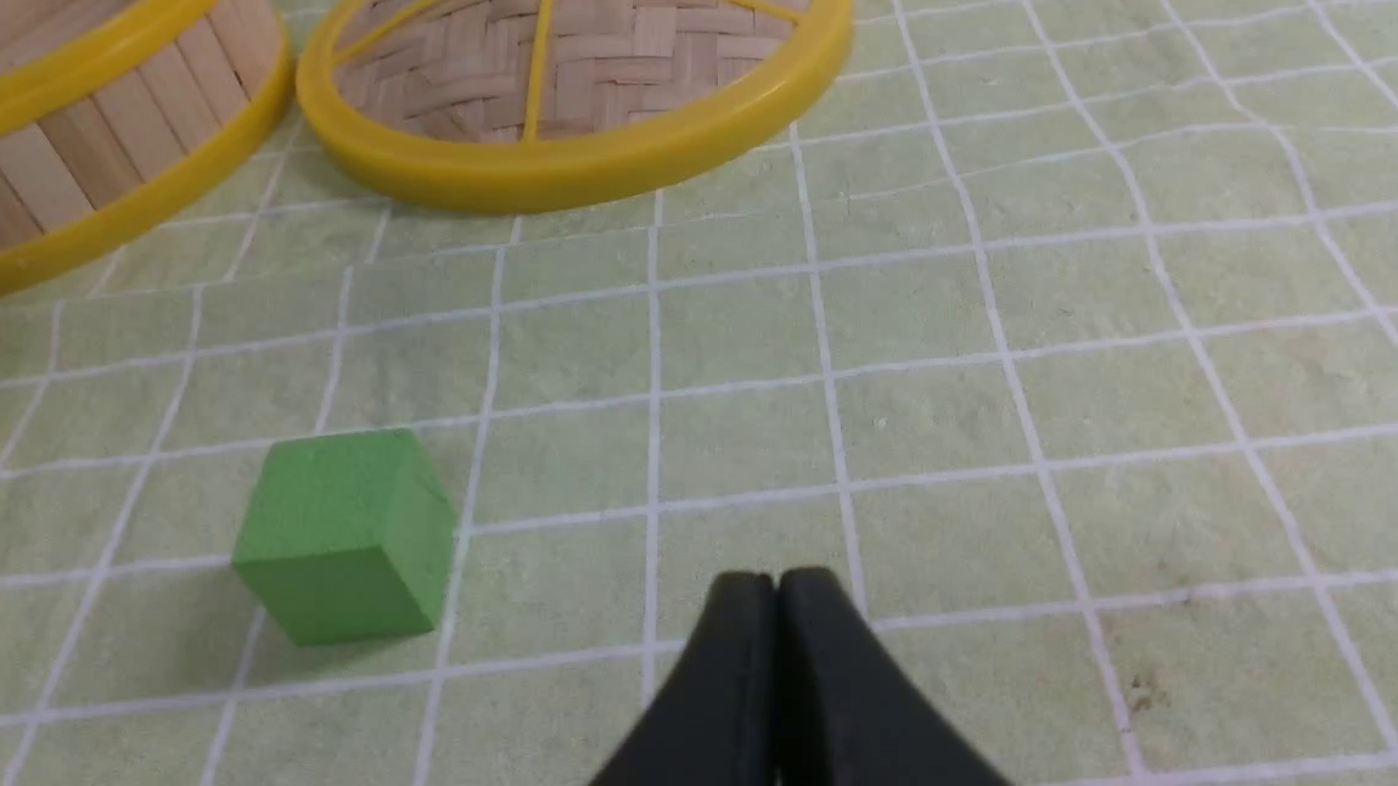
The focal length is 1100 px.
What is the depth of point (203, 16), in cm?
40.5
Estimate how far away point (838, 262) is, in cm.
32.7
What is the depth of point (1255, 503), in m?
0.254
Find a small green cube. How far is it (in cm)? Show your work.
Pixel: (347, 534)
Endpoints: (235, 550), (455, 526)
Apparent size = sqrt((455 - 235)^2 + (550 - 526)^2) = 221 px
Physical size: about 5.2 cm
Distance = focal length * physical size / apparent size = 1100 * 5.2 / 221 = 25.9 cm
